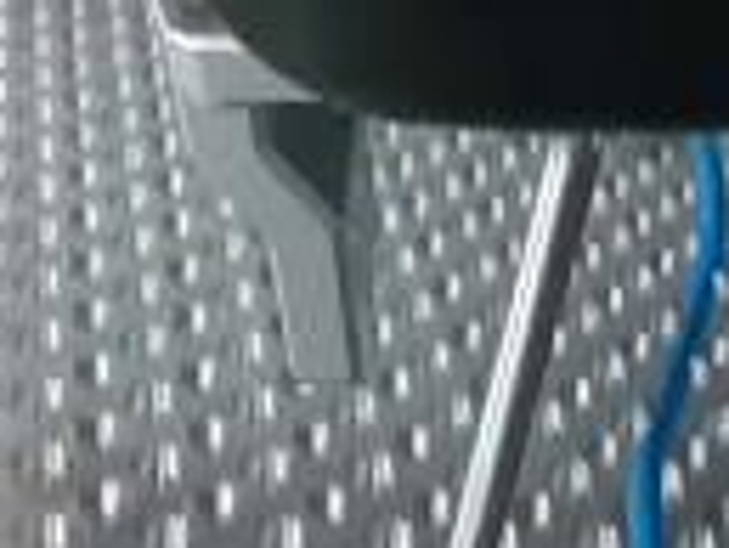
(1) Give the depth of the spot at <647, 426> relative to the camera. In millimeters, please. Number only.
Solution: 356
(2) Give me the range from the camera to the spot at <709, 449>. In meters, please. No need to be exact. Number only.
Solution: 0.35
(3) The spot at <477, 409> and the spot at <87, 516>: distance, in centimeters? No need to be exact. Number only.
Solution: 9
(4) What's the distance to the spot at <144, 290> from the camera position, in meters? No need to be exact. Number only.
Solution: 0.37
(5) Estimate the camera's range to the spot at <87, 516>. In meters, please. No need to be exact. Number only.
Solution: 0.30
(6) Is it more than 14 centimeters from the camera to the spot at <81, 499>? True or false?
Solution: true
